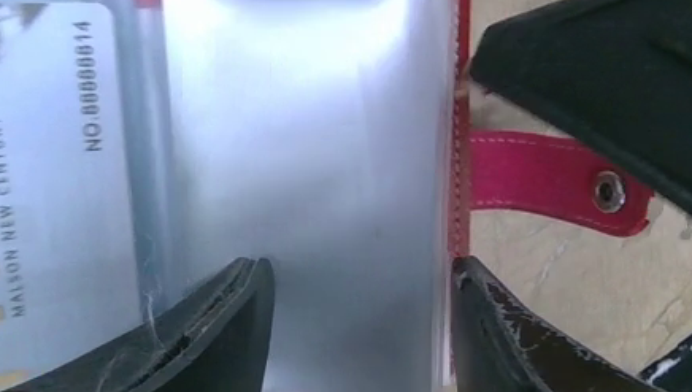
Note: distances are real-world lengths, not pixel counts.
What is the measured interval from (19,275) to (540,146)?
11.4 centimetres

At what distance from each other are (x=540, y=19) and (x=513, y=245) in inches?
3.49

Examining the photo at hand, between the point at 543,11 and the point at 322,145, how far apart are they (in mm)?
54

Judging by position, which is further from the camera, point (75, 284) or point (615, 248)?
point (615, 248)

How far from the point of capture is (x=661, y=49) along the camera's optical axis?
0.115 metres

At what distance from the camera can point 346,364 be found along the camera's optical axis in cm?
16.3

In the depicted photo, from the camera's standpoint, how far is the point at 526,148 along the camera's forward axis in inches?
6.34

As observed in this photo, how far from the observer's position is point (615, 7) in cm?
11.8

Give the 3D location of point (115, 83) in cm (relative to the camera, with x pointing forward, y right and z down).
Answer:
(13.3, -4.4, -2.2)

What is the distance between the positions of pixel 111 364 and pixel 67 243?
5.6cm

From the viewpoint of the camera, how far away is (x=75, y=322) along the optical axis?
14.2 cm

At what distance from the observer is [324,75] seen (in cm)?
14.6

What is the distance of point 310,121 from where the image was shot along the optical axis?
148 mm

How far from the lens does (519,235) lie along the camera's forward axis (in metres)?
0.200

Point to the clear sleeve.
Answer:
(315, 153)

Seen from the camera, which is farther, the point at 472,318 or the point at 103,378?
the point at 472,318

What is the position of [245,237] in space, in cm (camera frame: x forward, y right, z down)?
(15.4, -2.2, 0.9)

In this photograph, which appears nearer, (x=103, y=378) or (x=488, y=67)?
(x=103, y=378)
